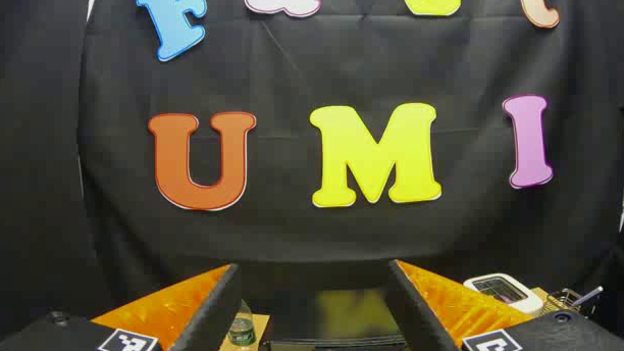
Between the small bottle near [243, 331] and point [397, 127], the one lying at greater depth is point [397, 127].
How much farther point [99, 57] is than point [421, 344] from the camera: 68.5 cm.
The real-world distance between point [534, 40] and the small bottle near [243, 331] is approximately 118.7 cm.
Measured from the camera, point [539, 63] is 76.4 cm away.
